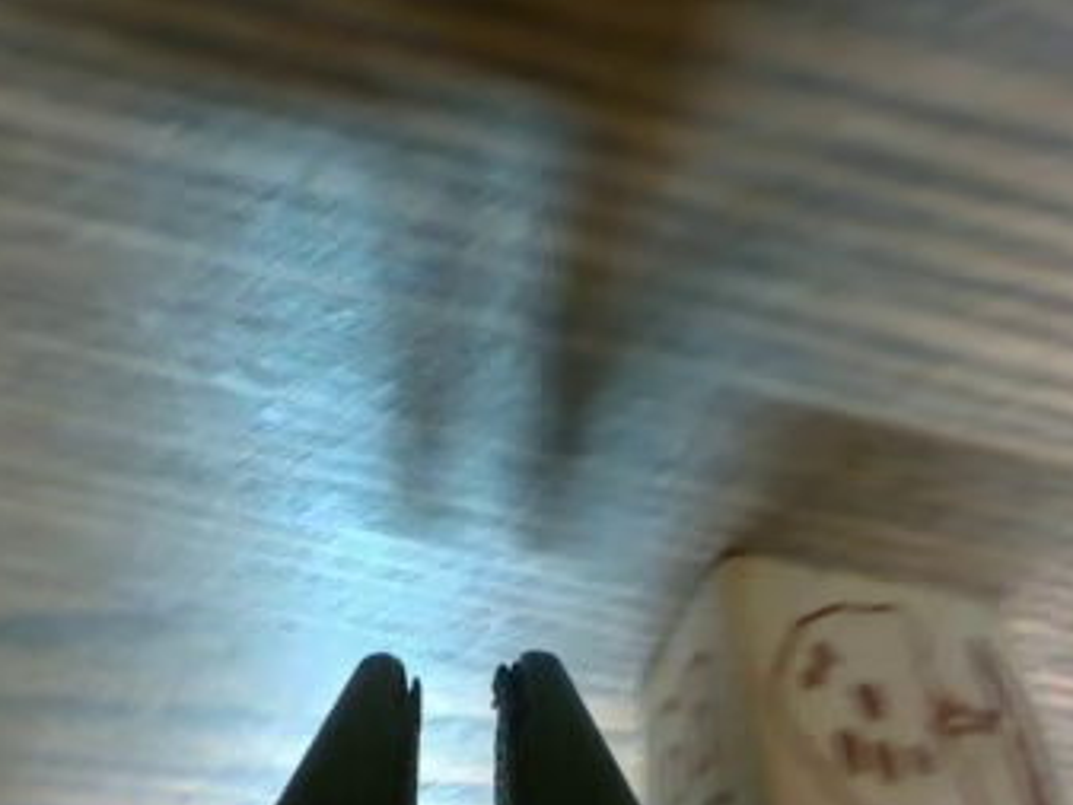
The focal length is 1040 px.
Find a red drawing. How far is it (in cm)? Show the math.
Position in the image: (902, 742)
Opposite edges: (772, 668), (1049, 781)
Apparent span = √((1049 − 772)² + (781 − 668)²) = 299 px
True span ≈ 2.7 cm
Depth = focal length × true span / apparent span = 1040 × 2.7 / 299 = 9.4 cm
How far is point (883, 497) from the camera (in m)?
0.096
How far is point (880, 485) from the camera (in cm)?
9.4
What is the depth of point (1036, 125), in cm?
7.0
